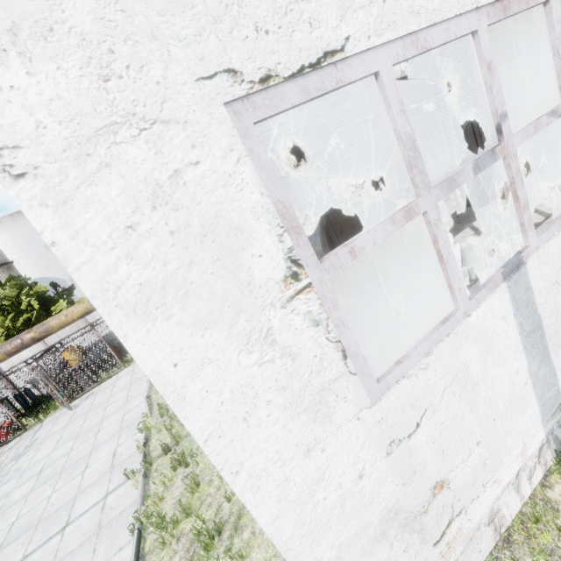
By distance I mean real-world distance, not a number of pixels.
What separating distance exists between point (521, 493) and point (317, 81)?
4998 mm

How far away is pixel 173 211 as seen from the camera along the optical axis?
1.62m

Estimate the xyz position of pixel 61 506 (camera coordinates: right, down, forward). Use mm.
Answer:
(-5982, 6173, 7672)

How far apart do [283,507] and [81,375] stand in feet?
57.9

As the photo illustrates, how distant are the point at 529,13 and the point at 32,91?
2661 cm

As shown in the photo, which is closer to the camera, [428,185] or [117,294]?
[117,294]

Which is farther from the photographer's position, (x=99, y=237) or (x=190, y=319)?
(x=190, y=319)

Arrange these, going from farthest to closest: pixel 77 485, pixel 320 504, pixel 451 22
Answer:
pixel 77 485
pixel 451 22
pixel 320 504

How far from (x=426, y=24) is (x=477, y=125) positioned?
13316 millimetres

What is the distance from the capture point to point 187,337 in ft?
5.59

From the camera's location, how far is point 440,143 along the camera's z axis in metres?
12.7

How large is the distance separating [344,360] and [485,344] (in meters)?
1.77

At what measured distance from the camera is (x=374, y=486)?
2.42 metres

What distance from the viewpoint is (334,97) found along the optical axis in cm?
1189

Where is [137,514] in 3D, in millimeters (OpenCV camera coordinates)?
(-3054, 4977, 5977)

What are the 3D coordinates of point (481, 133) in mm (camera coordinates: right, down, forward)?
(8920, -6510, 12438)

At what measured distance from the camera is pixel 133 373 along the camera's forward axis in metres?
14.7

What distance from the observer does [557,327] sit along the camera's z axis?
136 inches

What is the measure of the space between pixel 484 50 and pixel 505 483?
4593 mm

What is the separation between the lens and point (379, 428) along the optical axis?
7.84 feet

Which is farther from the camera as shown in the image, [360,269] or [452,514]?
[360,269]

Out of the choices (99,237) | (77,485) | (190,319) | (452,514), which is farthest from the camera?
(77,485)

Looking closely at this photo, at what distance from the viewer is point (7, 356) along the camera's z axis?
7.18 feet
